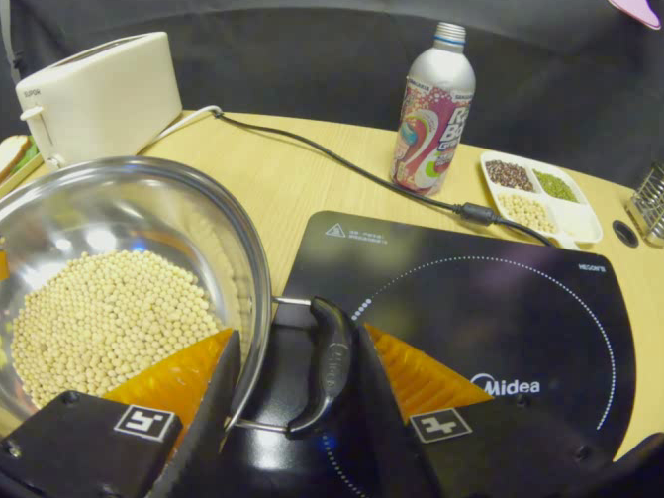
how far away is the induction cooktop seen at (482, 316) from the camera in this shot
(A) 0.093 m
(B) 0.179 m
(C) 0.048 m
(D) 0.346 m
(B) 0.179 m
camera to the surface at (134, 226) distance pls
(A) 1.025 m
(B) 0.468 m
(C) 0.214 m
(C) 0.214 m
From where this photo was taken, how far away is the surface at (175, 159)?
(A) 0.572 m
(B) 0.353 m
(B) 0.353 m
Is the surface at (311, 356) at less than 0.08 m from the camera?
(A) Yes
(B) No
(B) No
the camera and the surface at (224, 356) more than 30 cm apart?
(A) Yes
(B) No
(B) No
